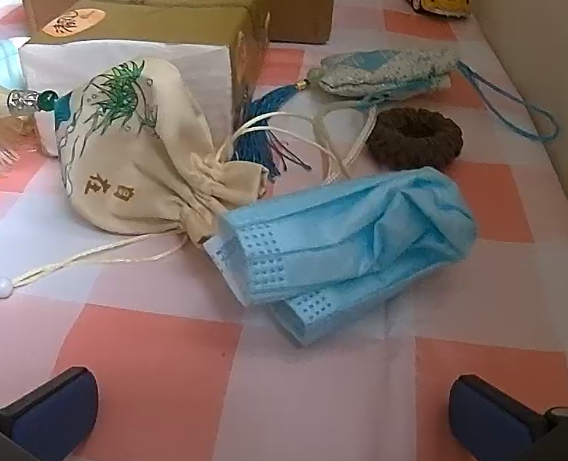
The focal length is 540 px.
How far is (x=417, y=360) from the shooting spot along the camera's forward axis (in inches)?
6.45

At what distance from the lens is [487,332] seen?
17.3 centimetres

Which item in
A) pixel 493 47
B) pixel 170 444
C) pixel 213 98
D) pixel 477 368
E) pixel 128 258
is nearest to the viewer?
pixel 170 444

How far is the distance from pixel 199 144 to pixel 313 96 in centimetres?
12.3

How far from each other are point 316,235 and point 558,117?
192mm

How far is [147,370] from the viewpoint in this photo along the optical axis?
158 millimetres

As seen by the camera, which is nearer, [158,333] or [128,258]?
[158,333]

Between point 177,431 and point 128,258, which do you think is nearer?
point 177,431

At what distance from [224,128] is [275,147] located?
33mm

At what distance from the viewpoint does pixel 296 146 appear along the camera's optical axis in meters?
0.255

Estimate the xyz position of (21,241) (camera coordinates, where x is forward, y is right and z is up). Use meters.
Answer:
(0.201, -0.105, -0.004)

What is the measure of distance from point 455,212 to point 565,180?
124 millimetres

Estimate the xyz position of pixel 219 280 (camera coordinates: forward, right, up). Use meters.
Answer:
(0.189, -0.022, -0.017)

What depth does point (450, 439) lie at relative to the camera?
14.2 centimetres

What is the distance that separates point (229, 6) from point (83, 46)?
0.227 ft

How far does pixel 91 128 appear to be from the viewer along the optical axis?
7.31 inches

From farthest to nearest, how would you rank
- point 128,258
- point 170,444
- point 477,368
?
point 128,258 > point 477,368 > point 170,444

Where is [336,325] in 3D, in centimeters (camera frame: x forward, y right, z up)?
(16.7, 1.6, -2.9)

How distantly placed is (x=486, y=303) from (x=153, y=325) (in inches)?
4.53

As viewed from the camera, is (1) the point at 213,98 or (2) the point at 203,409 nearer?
(2) the point at 203,409

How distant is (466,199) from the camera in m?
0.230

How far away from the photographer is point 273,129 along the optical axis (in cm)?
26.4

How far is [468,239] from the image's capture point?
0.568 ft
